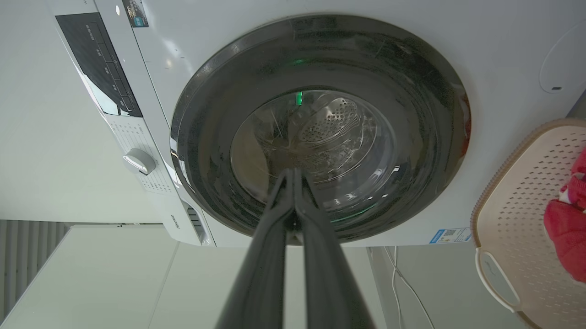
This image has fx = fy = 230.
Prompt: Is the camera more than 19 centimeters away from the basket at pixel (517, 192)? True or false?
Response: True

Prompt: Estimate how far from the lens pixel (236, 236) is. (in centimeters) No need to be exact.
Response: Approximately 58 centimeters

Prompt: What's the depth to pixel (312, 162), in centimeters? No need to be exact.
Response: Approximately 48 centimeters

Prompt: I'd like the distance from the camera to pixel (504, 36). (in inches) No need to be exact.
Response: Approximately 12 inches

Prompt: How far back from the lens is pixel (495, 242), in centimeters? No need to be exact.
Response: Approximately 46 centimeters

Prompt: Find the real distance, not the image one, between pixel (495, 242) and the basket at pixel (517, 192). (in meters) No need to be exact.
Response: Approximately 0.12 meters

